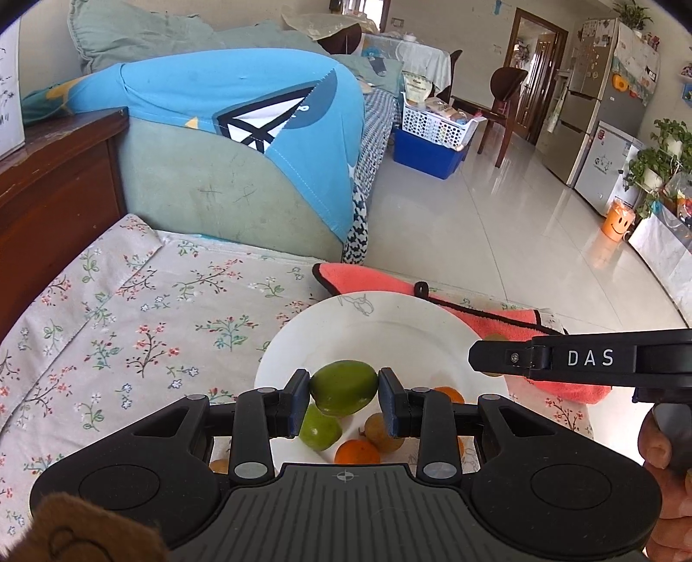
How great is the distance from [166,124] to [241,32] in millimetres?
908

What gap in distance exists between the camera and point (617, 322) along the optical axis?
3.182 ft

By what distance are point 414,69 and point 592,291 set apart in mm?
1835

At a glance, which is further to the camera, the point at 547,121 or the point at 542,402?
the point at 547,121

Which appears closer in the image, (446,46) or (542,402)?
(542,402)

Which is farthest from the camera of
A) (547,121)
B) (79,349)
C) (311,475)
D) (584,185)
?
(547,121)

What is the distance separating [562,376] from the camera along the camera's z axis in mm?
103

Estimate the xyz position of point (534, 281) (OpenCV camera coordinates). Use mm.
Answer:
(689, -65, 1046)

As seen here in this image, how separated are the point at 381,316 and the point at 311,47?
168.4 cm

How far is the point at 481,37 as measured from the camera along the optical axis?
120.28 inches

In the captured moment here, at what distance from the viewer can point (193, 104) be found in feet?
0.917

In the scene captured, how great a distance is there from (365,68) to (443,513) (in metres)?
1.909

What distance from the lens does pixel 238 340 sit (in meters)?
0.283

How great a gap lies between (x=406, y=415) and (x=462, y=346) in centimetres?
20.0

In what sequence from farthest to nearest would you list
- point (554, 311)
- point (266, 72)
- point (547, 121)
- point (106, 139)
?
point (547, 121) > point (554, 311) > point (106, 139) > point (266, 72)

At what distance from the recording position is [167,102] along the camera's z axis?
276mm

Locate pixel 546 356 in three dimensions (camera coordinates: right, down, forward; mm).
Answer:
(81, 23, 112)

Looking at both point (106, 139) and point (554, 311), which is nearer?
point (106, 139)

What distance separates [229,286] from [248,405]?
10.57 inches

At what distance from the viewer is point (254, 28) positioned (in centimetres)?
88.1

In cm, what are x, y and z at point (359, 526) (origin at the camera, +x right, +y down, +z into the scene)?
(0.2, 4.0, 4.7)

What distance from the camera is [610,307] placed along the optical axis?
1.036m

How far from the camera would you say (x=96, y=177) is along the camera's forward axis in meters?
0.288
